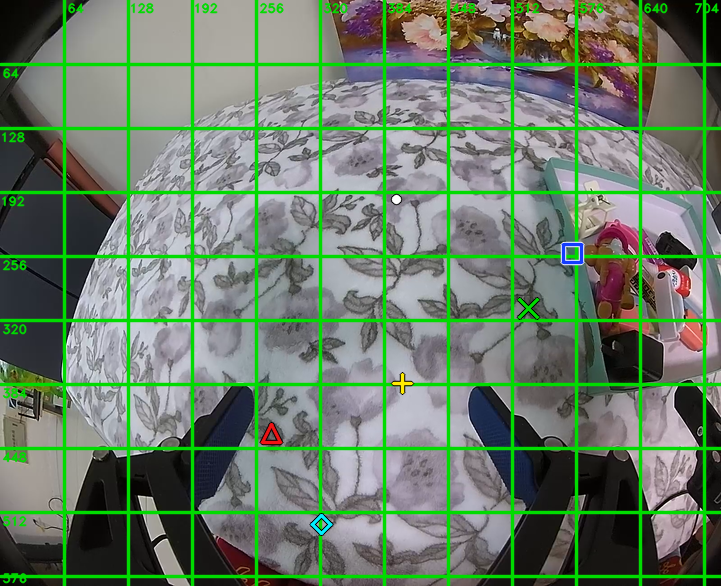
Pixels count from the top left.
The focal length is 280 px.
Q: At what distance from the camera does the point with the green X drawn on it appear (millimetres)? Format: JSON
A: {"estimate_mm": 193}
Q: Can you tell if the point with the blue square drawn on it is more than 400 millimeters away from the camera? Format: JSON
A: {"estimate": false}
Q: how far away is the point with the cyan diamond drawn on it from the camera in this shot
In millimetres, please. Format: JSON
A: {"estimate_mm": 163}
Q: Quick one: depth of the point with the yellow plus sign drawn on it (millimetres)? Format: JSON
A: {"estimate_mm": 195}
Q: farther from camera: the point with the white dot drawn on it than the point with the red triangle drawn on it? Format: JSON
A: {"estimate": true}
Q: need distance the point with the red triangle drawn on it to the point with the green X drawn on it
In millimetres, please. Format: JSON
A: {"estimate_mm": 230}
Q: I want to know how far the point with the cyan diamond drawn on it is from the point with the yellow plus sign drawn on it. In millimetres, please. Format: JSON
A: {"estimate_mm": 130}
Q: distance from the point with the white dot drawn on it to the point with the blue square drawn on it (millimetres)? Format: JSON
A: {"estimate_mm": 176}
